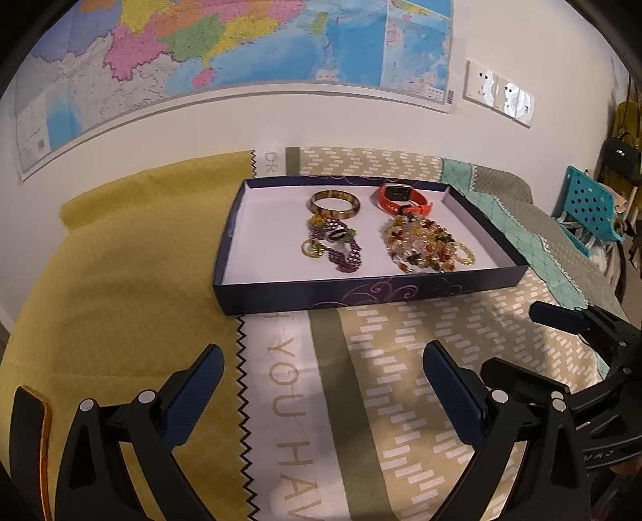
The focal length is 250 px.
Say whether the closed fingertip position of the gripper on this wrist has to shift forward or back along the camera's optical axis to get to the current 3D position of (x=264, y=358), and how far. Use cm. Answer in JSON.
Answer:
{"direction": "forward", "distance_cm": 2.1}

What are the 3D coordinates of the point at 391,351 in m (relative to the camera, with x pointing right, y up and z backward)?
(0.048, -0.051, -0.160)

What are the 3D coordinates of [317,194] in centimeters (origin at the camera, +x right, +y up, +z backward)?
(-0.5, 10.3, -29.8)

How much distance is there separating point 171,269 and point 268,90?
0.289 meters

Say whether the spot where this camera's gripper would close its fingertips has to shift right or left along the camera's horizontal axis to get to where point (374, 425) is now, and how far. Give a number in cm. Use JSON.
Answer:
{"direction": "right", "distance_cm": 3.1}

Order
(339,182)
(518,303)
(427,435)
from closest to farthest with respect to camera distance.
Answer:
(427,435)
(518,303)
(339,182)

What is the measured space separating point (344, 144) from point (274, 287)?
0.316m

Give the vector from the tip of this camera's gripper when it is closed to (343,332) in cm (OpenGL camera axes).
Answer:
(1.6, -0.5, -3.9)

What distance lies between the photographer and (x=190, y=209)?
0.291 m

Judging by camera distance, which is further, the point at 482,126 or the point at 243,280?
the point at 482,126

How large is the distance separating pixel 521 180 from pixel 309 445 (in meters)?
0.699

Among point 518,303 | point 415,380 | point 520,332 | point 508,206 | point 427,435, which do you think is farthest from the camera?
point 508,206

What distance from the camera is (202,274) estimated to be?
0.202 metres

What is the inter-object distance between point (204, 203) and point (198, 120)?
0.144 metres

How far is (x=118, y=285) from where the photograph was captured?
0.183 metres

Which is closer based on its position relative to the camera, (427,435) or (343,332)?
(427,435)

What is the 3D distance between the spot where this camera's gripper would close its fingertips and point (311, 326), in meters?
0.042

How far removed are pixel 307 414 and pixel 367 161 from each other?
376mm

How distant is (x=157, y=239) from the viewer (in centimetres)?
23.8

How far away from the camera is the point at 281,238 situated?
24.1cm

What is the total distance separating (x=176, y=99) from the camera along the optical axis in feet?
0.829

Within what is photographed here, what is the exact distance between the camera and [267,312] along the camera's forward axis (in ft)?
0.578

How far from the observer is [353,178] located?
0.302 m

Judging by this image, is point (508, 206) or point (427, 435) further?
point (508, 206)

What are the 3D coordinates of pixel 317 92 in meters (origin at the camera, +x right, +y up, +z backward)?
(-0.006, 0.283, -0.300)

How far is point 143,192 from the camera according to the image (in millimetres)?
309

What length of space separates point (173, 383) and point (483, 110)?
23.73 inches
